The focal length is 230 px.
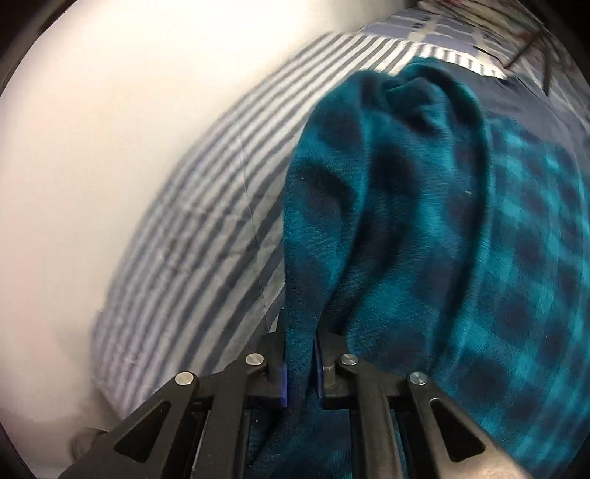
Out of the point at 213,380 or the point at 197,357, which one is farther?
the point at 197,357

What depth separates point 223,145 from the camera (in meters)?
0.217

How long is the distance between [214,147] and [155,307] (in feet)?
0.588

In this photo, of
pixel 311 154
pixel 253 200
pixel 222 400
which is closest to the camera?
pixel 222 400

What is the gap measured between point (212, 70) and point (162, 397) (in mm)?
395

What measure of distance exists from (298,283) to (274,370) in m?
0.042

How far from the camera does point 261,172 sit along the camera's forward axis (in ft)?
0.631

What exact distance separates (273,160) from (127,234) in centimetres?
20.1

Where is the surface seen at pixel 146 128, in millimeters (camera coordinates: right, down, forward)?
(-206, -173, 226)

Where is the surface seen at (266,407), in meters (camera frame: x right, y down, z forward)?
(-0.010, 0.054, 0.066)

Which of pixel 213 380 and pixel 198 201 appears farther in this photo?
pixel 198 201

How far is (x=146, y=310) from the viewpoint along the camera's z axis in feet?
0.611

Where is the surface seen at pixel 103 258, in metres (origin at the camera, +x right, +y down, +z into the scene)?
(-0.250, 0.005, 0.214)

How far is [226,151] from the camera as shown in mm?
212

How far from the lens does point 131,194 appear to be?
0.221 meters

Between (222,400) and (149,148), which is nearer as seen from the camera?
(222,400)

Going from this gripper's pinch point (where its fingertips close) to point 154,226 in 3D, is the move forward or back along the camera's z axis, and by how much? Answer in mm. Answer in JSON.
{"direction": "forward", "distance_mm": 82}

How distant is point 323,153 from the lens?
122 mm

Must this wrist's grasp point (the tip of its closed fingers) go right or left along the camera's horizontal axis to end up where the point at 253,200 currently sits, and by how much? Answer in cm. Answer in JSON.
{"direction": "left", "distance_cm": 3.7}

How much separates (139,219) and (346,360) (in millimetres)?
266

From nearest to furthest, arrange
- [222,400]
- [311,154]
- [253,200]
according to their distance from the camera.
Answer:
[222,400] < [311,154] < [253,200]

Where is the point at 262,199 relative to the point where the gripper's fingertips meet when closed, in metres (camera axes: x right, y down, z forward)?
(-0.029, -0.082, 0.055)

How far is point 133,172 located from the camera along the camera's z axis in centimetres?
22.1

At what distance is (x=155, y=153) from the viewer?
226 millimetres

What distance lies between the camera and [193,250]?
0.613 feet

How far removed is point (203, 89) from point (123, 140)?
135 mm

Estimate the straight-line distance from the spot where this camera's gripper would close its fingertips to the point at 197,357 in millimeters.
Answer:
100
